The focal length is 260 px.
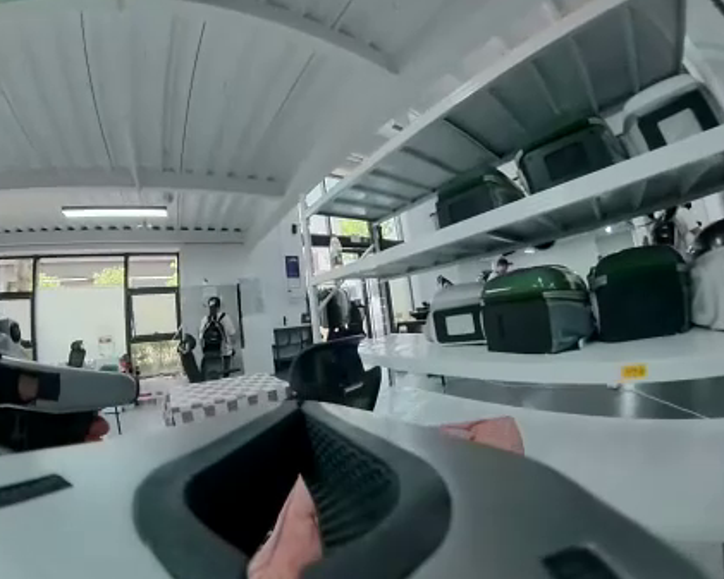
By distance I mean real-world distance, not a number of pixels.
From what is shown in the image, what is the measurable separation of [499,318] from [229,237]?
4335 millimetres

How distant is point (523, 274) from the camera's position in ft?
2.522

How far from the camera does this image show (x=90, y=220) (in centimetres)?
247.1

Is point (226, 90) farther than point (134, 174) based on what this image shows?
No

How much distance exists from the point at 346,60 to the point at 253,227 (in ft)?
10.341

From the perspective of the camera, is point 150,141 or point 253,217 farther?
point 253,217

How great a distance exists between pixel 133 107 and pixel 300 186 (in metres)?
1.777

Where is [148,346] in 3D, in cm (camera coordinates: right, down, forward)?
(-325.2, 93.8, 315.1)

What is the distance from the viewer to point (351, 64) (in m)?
1.290

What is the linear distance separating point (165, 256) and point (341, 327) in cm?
335.6

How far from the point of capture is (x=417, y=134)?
871 millimetres

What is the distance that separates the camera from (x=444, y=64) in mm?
1285

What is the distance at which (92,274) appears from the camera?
2693mm

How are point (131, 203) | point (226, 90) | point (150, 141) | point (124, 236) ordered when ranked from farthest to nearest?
1. point (124, 236)
2. point (131, 203)
3. point (150, 141)
4. point (226, 90)

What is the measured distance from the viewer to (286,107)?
1.749m

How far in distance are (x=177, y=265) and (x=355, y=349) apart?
13.238ft

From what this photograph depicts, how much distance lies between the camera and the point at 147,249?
330.1 centimetres

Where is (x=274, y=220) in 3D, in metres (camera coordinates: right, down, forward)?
(-1.199, -0.965, 3.390)

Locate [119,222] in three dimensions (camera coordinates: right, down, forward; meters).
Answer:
(-3.623, -1.020, 2.806)

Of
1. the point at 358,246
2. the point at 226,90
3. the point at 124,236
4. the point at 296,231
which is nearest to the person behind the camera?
the point at 226,90

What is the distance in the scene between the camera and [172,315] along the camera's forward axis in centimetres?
347.2

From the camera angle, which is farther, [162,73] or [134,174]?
[134,174]

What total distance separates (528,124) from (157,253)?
477.4 centimetres
